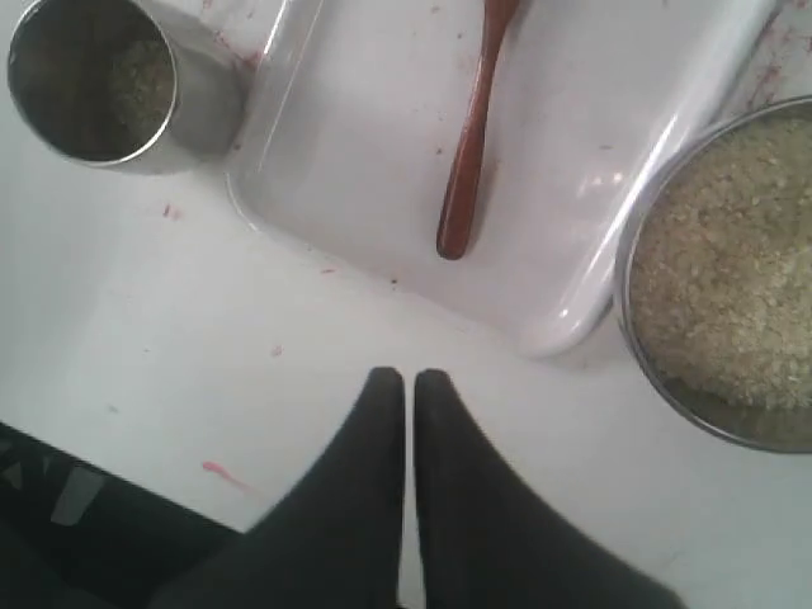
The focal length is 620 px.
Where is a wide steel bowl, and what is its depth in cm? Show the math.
Pixel: (632, 274)
Edge pixels: (716, 128), (716, 433)
Size in pixels = 433 − 128 = 305 px
Real size ≈ 12.1 cm
Distance from the camera = focal length × real size ÷ size in pixels = 620 × 12.1 ÷ 305 = 24.6 cm
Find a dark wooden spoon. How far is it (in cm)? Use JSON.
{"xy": [471, 140], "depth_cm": 29.6}
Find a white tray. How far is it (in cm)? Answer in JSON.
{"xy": [369, 176], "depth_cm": 30.8}
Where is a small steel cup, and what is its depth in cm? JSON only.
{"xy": [108, 83], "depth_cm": 27.8}
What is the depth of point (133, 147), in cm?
28.1
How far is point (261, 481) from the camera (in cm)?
33.2
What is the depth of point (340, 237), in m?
0.313
